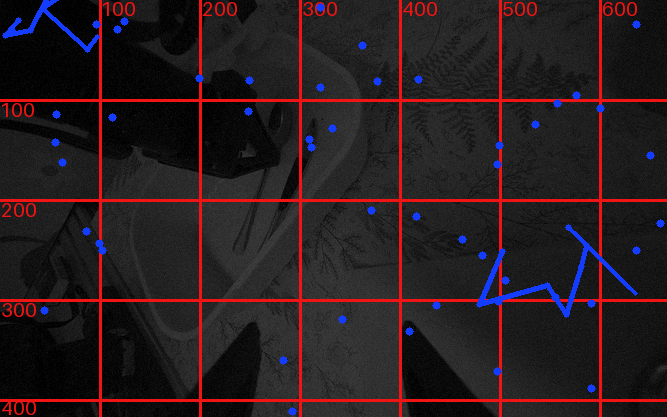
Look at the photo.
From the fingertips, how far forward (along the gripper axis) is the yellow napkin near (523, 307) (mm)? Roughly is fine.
44 millimetres

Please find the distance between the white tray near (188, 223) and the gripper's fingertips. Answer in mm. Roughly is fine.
258 millimetres

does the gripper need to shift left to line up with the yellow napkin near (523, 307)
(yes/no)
no

